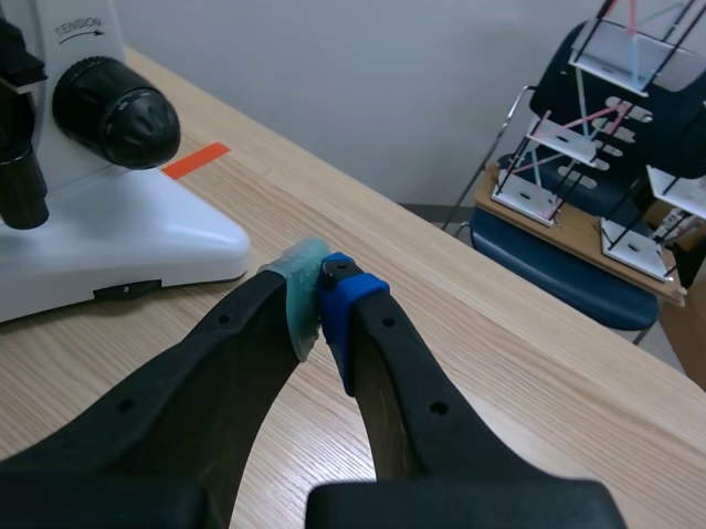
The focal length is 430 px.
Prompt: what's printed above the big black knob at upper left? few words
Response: TENSION, with a curved arrow

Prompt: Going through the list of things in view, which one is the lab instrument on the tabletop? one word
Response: Microscope

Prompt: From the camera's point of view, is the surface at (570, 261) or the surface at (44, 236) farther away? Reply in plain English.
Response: The surface at (570, 261) is deeper.

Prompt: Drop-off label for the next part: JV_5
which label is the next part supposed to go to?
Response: JV_5

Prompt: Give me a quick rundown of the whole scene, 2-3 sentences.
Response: A black two-fingered gripper, with teal and blue coverings on its tips, is over a light wood-grain tabletop. A white microscope base with black knobs is at the left, next to a strip of orange tape. Behind the table, a dark blue chair holds a wooden board with a rack of white platforms and thin rods.

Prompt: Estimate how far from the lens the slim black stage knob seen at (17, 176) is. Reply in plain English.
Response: Looks like 8.2 in.

